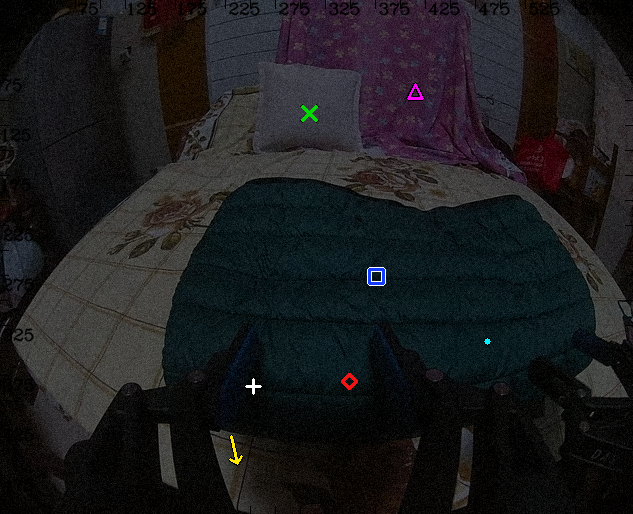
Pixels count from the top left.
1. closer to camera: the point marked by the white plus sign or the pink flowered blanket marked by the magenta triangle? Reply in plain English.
The point marked by the white plus sign sits closer.
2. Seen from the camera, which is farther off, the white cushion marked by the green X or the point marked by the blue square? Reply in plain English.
I think the white cushion marked by the green X.
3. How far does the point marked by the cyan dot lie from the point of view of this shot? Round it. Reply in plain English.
The depth is 0.13 m.
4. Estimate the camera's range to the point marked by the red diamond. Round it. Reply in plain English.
0.12 m from the camera.
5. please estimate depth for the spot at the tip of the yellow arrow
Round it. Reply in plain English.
0.14 m, roughly.
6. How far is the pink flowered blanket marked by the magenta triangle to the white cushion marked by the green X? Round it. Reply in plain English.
Roughly 0.53 m.
